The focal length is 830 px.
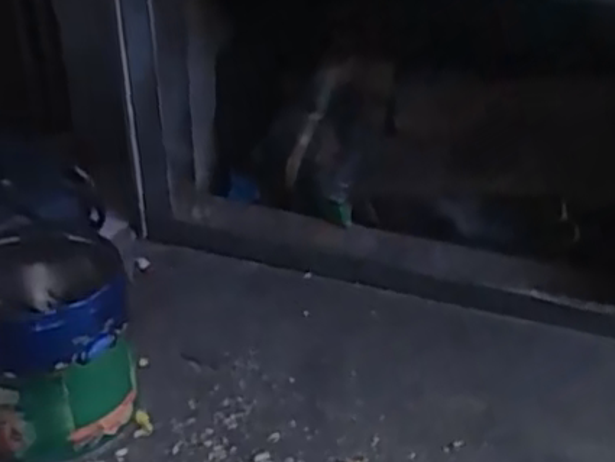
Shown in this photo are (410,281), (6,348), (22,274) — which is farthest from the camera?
(410,281)

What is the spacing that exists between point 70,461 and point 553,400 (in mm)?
444

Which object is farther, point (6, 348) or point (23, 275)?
point (23, 275)

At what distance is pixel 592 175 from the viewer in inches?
36.03

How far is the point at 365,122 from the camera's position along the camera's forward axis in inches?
37.79

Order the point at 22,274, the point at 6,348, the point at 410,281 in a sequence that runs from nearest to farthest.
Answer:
1. the point at 6,348
2. the point at 22,274
3. the point at 410,281

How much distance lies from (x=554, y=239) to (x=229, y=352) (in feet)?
1.262

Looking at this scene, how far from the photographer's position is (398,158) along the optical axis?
972 millimetres

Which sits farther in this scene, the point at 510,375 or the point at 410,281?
the point at 410,281

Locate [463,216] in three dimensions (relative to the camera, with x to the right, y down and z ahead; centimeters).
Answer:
(18.8, -1.8, 98.2)

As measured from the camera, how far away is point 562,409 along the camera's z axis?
78.1 cm

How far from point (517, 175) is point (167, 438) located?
493 mm

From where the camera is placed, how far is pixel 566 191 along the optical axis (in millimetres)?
928

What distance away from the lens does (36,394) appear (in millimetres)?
683

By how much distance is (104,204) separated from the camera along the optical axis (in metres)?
0.929

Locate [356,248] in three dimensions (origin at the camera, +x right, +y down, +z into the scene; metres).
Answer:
(0.059, 0.020, 0.962)

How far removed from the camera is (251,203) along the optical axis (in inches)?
38.97

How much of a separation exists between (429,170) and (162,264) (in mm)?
320

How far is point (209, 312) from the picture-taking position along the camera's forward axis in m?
0.883

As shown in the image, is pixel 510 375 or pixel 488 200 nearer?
pixel 510 375

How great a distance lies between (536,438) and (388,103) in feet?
1.371

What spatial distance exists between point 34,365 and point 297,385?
237 millimetres

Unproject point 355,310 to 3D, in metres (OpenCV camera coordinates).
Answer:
(0.053, 0.085, 0.889)
